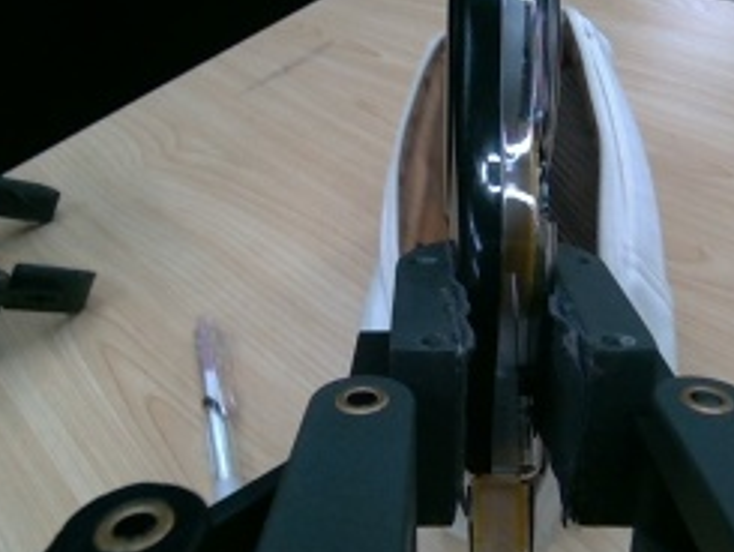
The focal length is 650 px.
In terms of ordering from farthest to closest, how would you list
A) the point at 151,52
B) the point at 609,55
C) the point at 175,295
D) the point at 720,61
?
the point at 151,52 → the point at 720,61 → the point at 175,295 → the point at 609,55

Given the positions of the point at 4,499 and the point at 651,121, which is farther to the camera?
the point at 651,121

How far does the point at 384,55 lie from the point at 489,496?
1.471ft

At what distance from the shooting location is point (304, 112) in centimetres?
46.3

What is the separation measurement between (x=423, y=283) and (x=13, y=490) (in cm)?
28.0

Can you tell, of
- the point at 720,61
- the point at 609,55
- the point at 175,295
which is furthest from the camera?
the point at 720,61

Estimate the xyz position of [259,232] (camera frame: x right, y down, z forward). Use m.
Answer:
(-0.060, -0.025, 0.383)

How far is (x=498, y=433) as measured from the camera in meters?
0.09

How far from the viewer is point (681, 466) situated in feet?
0.20

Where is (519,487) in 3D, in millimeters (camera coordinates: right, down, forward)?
(22, 31, 94)

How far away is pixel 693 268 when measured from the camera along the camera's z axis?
0.30 m

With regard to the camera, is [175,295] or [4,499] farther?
[175,295]

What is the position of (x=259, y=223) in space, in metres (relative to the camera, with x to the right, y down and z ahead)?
(-0.061, -0.031, 0.389)

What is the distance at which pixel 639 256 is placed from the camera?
172 millimetres

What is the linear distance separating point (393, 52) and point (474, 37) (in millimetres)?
428

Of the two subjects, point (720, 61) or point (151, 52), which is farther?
point (151, 52)

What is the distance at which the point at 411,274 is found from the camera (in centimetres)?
9.4

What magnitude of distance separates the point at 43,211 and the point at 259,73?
0.613 feet

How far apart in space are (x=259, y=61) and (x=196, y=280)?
9.35 inches

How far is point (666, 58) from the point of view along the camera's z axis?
41.7cm

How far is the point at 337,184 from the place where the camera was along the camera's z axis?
0.40 metres

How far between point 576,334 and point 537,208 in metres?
0.02

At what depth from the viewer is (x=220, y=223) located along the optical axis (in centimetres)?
39.7
